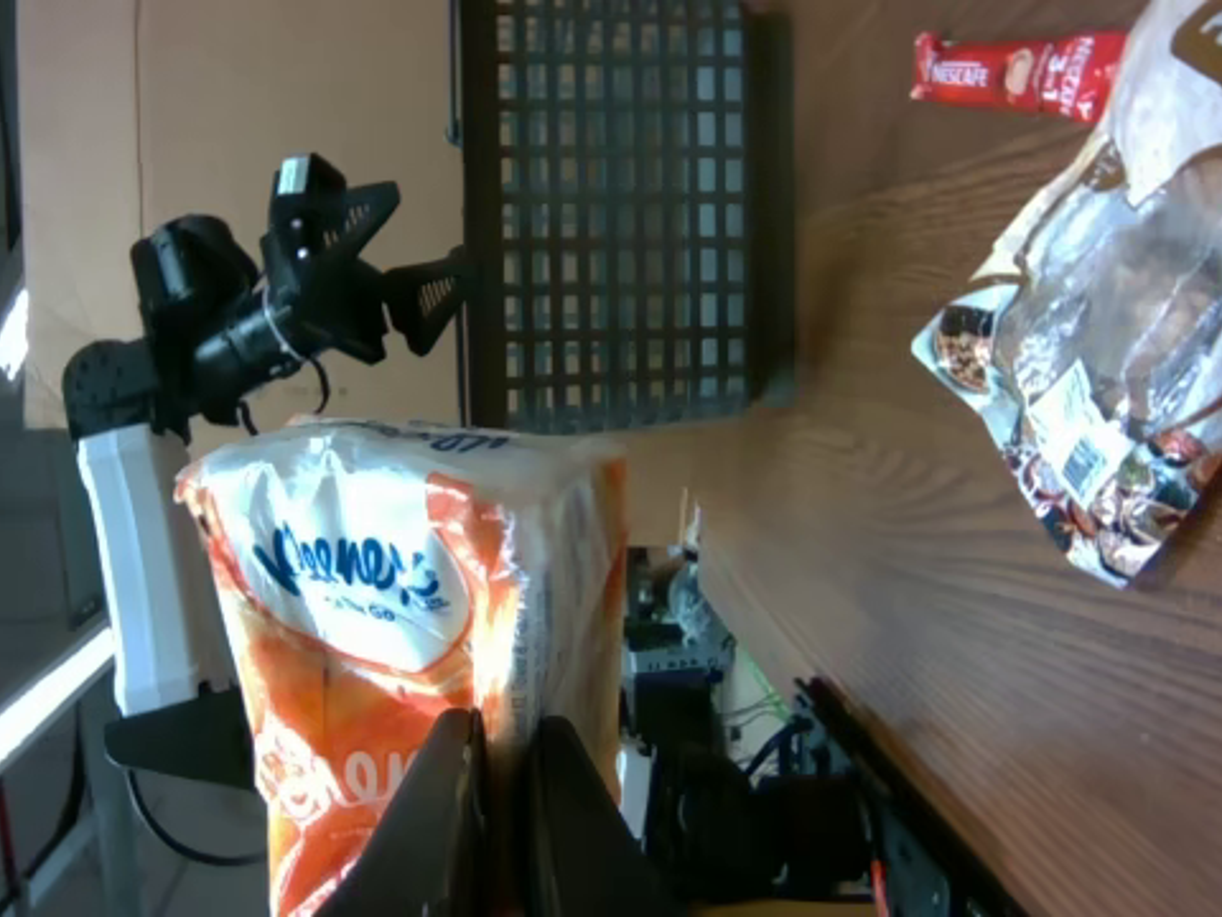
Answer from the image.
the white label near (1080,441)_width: 3 centimetres
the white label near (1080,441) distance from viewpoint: 31 centimetres
